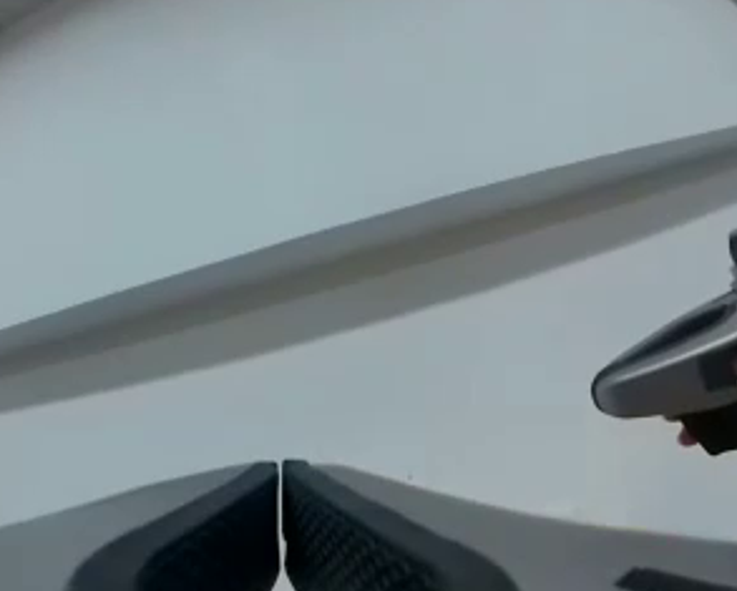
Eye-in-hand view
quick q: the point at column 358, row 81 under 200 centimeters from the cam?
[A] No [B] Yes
[B] Yes

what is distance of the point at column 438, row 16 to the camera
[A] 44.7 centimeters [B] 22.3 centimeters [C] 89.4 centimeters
[C] 89.4 centimeters

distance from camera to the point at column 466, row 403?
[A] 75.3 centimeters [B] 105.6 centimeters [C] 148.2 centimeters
[A] 75.3 centimeters

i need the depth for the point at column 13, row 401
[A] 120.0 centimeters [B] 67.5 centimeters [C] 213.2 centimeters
[B] 67.5 centimeters

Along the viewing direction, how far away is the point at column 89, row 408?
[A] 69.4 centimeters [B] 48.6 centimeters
[A] 69.4 centimeters

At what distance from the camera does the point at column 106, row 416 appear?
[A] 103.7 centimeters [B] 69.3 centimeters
[B] 69.3 centimeters

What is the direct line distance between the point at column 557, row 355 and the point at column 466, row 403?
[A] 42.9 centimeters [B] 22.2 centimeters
[B] 22.2 centimeters

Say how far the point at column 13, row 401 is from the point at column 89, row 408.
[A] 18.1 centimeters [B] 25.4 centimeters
[B] 25.4 centimeters

